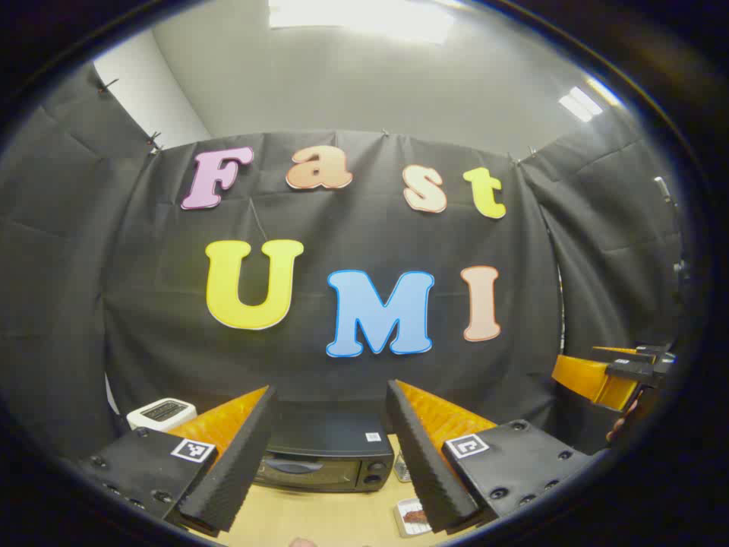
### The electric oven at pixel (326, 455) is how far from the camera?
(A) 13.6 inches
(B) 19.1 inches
A

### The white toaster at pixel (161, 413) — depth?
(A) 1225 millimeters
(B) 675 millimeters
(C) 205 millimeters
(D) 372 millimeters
D

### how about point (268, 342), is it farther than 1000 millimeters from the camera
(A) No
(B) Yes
A

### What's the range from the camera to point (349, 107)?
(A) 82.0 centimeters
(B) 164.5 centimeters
B

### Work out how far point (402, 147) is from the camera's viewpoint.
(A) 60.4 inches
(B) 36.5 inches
B

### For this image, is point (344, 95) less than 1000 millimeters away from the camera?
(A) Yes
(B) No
B

